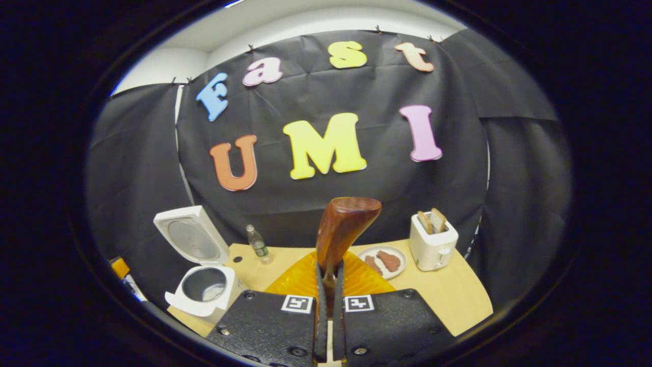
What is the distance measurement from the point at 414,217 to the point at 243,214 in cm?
86.2

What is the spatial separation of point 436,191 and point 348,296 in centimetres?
84.9

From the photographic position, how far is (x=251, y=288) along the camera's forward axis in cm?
47.7

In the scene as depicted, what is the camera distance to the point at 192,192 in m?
0.82

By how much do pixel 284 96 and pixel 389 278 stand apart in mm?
1032

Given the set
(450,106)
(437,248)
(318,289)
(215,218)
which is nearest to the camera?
(318,289)

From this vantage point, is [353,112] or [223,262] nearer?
[223,262]

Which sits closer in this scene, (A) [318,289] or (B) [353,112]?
(A) [318,289]

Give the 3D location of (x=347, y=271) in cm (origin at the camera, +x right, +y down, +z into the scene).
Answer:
(1.5, 6.8, 10.1)

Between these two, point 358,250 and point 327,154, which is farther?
point 327,154

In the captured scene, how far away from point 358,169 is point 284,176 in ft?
1.18

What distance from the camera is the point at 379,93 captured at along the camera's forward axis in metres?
0.66

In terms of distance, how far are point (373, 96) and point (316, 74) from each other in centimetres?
32.9

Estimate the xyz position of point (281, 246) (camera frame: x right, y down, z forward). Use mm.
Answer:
(-259, 392, 869)

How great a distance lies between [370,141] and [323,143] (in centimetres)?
22.1

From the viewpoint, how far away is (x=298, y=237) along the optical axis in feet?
2.75

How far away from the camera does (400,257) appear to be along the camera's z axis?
0.55 meters

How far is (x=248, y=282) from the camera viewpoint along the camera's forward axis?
0.51 m

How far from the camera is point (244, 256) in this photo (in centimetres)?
70.4

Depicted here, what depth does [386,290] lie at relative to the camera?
0.07 m

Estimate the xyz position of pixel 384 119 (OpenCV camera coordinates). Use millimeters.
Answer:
(278, -367, 691)

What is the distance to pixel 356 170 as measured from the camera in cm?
75.3

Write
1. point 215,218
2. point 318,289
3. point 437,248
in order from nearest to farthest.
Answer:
1. point 318,289
2. point 437,248
3. point 215,218
